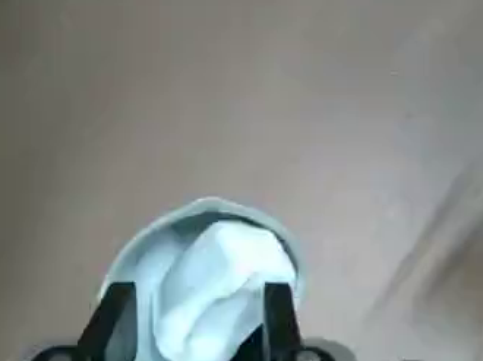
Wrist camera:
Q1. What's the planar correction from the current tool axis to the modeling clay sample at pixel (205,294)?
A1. 0.1 centimetres to the right / 0.7 centimetres up.

